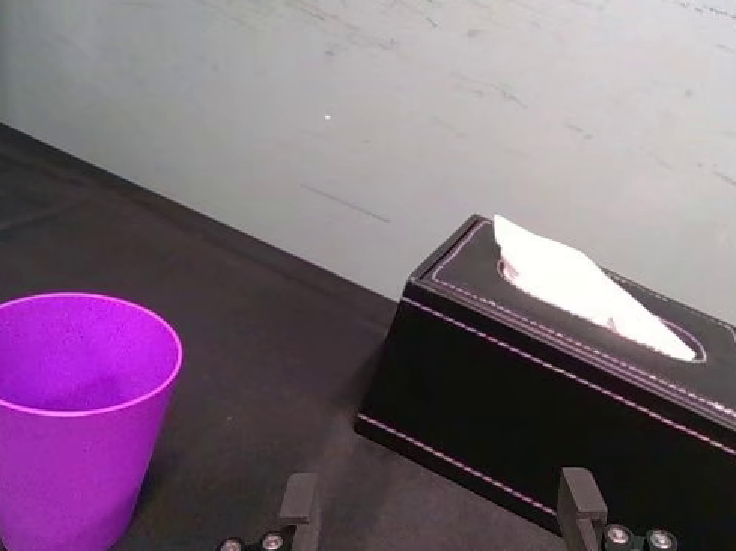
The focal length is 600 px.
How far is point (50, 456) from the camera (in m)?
0.171
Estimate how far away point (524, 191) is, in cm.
63.7
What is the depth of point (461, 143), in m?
0.642
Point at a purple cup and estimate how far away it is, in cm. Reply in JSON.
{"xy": [66, 375], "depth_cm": 22.2}
